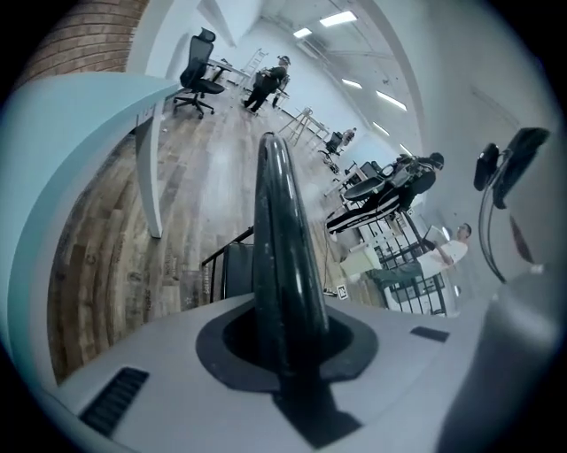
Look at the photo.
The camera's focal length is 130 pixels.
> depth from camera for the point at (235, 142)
1550 millimetres
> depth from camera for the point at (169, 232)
664 millimetres
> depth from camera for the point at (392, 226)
1450 millimetres
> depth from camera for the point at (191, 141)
1100 millimetres
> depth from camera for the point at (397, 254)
1955 millimetres
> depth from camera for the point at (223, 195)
1042 millimetres
